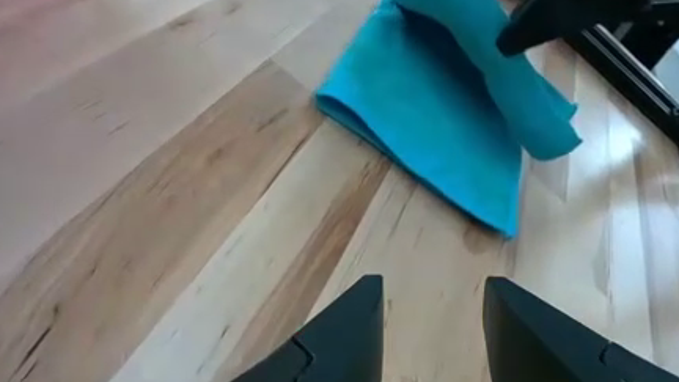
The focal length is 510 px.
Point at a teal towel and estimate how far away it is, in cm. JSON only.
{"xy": [440, 132], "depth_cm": 33.4}
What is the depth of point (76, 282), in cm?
16.3
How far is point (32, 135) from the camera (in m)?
0.180
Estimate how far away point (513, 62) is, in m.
0.324
